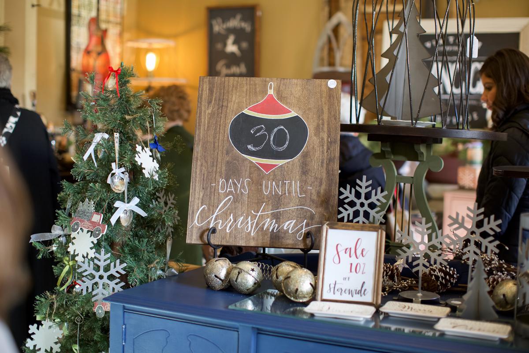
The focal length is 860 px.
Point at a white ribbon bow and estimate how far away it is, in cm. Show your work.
Location: (48, 235)
Edge pixels: (29, 239), (68, 233)
Apparent size = √((68 - 29)² + (239 - 233)²) = 39 px
Physical size ≈ 9.7 cm
Distance = focal length · physical size / apparent size = 860 · 9.7 / 39 = 213.9 cm
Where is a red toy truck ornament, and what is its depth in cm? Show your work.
Location: (90, 225)
Edge pixels: (69, 223), (106, 226)
Apparent size = √((106 - 69)² + (226 - 223)²) = 37 px
Physical size ≈ 8.5 cm
Distance = focal length · physical size / apparent size = 860 · 8.5 / 37 = 197.6 cm
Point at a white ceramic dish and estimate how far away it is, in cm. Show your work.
Location: (473, 328)
Edge pixels: (434, 325), (510, 332)
Apparent size = √((510 - 434)² + (332 - 325)²) = 76 px
Physical size ≈ 14.5 cm
Distance = focal length · physical size / apparent size = 860 · 14.5 / 76 = 164.1 cm
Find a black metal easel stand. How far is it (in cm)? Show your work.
Location: (264, 253)
Edge pixels: (208, 243), (308, 252)
Apparent size = √((308 - 208)² + (252 - 243)²) = 100 px
Physical size ≈ 24.2 cm
Distance = focal length · physical size / apparent size = 860 · 24.2 / 100 = 208.1 cm
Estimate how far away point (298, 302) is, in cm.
178.9
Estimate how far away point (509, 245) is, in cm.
275.2
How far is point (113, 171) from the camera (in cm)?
203.2
